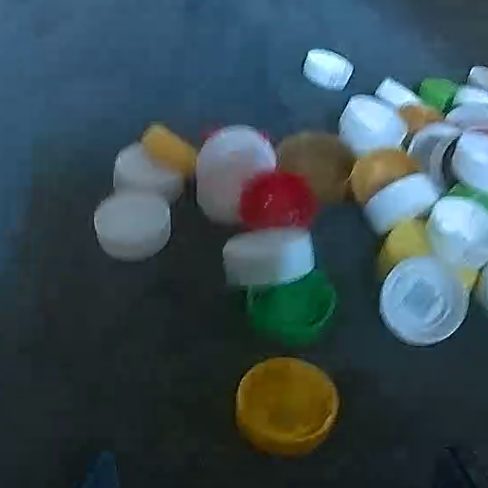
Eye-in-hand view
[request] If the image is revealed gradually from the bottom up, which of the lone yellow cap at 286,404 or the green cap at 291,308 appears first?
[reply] The lone yellow cap.
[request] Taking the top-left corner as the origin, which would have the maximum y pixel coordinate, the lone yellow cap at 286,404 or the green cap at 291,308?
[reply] The lone yellow cap.
